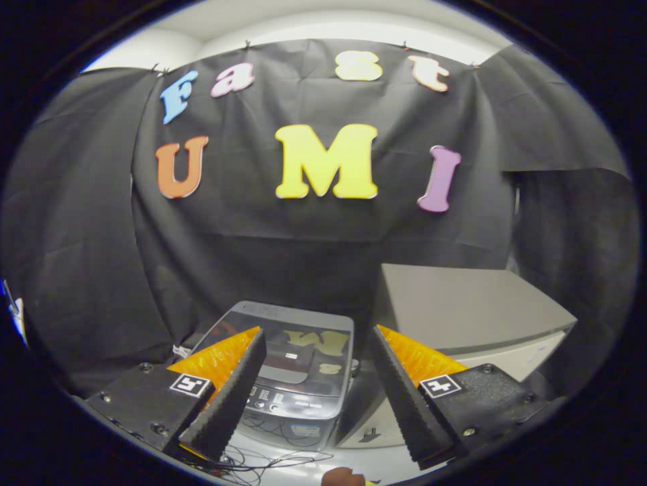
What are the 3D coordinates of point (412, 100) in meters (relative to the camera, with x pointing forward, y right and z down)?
(0.331, 0.190, -0.347)

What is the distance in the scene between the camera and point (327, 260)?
1.518 ft

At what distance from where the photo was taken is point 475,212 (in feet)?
1.259

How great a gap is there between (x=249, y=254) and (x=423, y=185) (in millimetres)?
416

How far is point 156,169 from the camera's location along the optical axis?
439 mm

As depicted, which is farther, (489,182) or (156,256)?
(156,256)

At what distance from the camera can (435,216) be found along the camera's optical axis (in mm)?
406

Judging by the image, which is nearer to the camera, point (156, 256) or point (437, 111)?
point (437, 111)

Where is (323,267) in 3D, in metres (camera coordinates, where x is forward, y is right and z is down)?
(0.468, -0.001, 0.061)

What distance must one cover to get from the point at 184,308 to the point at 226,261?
26.9 centimetres

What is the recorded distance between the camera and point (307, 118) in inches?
15.09

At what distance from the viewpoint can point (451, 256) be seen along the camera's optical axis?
421 millimetres

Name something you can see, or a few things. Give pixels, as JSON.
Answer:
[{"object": "brown scrap", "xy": [343, 476]}, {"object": "white counter", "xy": [370, 466]}]

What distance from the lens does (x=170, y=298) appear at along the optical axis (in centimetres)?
52.9

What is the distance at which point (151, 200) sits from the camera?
17.76 inches

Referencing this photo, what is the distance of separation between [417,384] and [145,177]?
0.723m

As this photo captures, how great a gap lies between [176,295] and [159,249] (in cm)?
16.9
